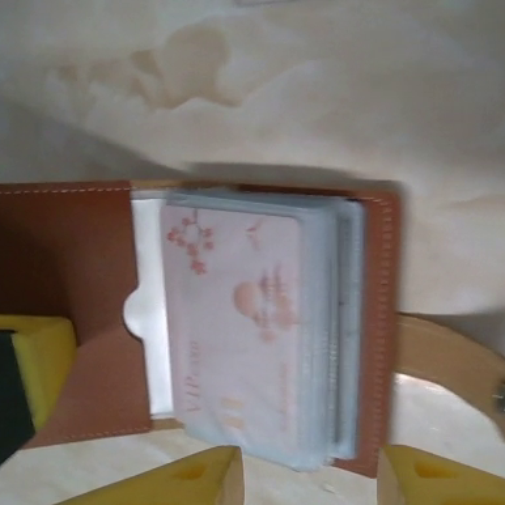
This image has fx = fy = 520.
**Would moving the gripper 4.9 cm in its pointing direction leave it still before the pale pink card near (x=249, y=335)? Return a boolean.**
true

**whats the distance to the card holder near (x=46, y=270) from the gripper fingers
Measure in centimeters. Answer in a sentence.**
Distance from the claw tips to the card holder near (x=46, y=270) is estimated at 13.8 cm.

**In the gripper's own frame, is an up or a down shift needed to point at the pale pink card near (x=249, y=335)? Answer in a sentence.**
For pointing at the pale pink card near (x=249, y=335), the required vertical shift in gripper coordinates is down.

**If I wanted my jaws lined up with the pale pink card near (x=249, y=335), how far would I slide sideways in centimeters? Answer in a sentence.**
For the fingers to line up with the pale pink card near (x=249, y=335), the hand should shift 2.1 cm to the left.

